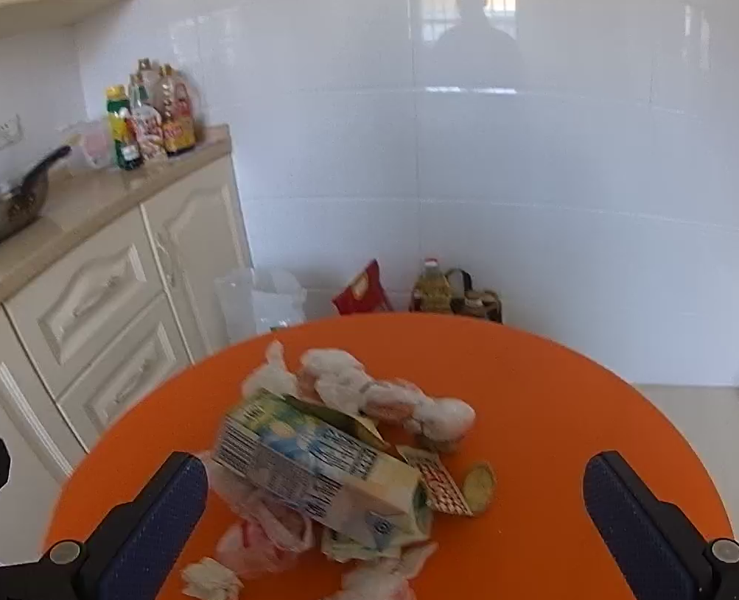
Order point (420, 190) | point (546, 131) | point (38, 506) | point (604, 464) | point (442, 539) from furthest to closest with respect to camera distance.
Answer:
point (420, 190), point (546, 131), point (38, 506), point (442, 539), point (604, 464)

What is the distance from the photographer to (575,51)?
917mm

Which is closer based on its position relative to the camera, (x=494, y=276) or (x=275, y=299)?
(x=275, y=299)

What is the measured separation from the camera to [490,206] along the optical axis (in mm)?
1194

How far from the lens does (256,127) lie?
1227mm

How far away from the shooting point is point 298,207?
1.33 m

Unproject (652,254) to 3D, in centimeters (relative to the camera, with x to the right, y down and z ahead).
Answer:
(81.9, -14.4, 113.2)

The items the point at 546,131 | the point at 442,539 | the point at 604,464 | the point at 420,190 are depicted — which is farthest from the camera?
the point at 420,190

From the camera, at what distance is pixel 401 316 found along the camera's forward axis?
544mm

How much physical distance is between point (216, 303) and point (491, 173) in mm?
853

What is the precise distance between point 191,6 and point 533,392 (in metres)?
1.33

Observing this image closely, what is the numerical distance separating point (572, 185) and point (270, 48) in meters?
0.90

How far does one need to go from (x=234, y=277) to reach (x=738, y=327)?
1.63 meters

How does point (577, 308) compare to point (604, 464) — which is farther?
point (577, 308)

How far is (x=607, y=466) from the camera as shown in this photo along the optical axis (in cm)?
9.1

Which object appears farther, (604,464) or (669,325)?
(669,325)

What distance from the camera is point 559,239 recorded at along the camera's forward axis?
1.19m

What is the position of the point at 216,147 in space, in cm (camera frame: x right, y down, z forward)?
(-43.9, -43.9, 120.0)

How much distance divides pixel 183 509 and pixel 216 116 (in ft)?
4.44

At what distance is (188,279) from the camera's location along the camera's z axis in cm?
114.2

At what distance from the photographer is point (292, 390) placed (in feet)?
1.15

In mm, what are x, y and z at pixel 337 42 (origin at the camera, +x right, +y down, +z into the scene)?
(-92, -676, 1050)

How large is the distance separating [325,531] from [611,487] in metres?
0.24
